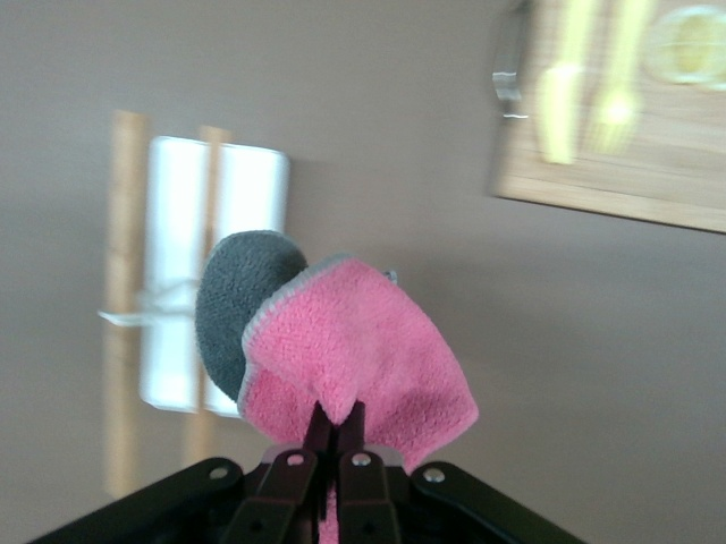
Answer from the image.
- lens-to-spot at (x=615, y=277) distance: 40 cm
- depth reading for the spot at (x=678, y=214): 38 cm
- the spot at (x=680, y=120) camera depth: 37 cm
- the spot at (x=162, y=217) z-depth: 37 cm
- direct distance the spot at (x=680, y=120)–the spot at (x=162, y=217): 44 cm
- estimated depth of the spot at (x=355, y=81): 37 cm
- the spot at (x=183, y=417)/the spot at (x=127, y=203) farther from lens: the spot at (x=183, y=417)
